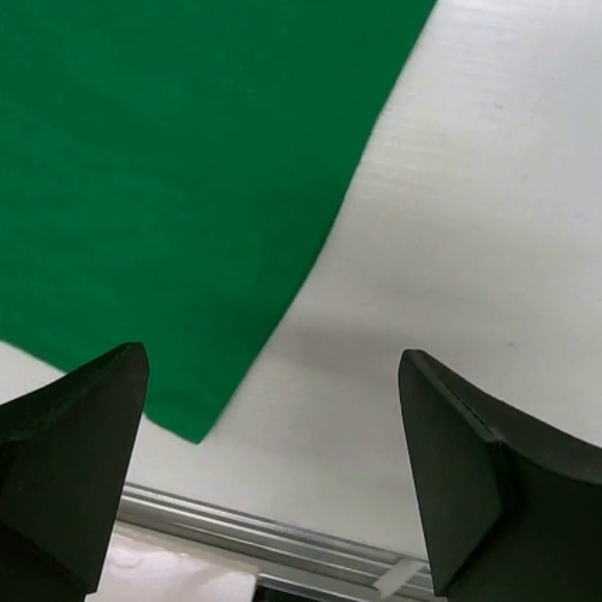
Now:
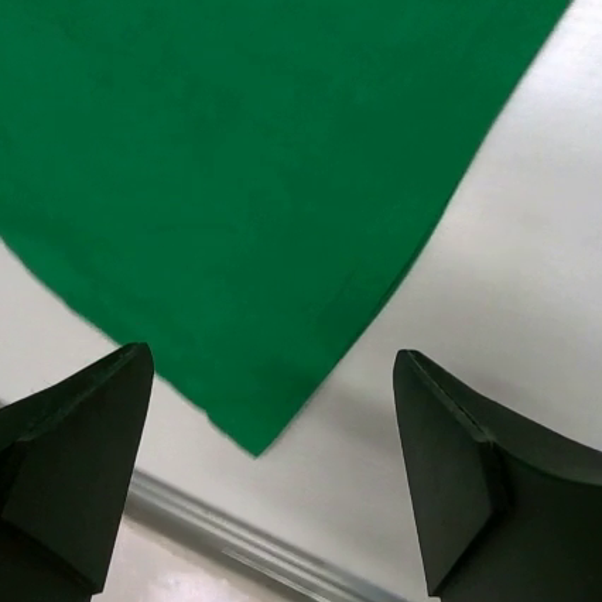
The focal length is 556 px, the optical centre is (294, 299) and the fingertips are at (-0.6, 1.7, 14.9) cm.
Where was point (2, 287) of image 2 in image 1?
out of view
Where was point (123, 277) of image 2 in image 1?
[34, 295]
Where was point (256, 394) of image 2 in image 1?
[189, 388]
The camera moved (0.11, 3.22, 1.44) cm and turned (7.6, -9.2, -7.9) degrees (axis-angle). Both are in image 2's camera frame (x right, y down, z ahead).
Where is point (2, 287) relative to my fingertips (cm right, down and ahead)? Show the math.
Match in image 1: out of view, so can't triangulate
Depth ≈ 31.0 cm
Right of the camera ≈ -16.5 cm
Down from the camera ≈ -0.7 cm
From the fingertips = (right, down, depth) - fingertips = (-16.5, -0.7, 31.0) - (-0.6, 1.7, 14.9) = (-15.9, -2.4, 16.1) cm
Would the fingertips close on that exact spot? no
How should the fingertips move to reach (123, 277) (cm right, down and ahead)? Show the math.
Match in image 1: (34, 295)
Lens distortion: small
With the camera's turn undone = (34, 295) rotated by (-7.6, 9.2, 7.9) degrees = (133, 339)
Parallax in y = 339 - 277 = 62 px
Pixels from centre = 339 - 299 = 40 px
Depth = (focal length × move down - pixels from centre × move ahead) / parallax = (556 × 3.22 - 40 × 1.44) / 62 = (1790.32 - 57.6) / 62 = 1732.72 / 62 = 27.9 cm
Right of the camera = (x - centre x) × depth / focal length = (123 - 294) × 27.9 / 556 = -8.6 cm
Down from the camera = (y - centre y) × depth / focal length = (277 - 299) × 27.9 / 556 = -1.1 cm
From the fingertips = (right, down, depth) - fingertips = (-8.6, -1.1, 27.9) - (-0.6, 1.7, 14.9) = (-8.0, -2.8, 13.0) cm
Would the fingertips close on that exact spot? no
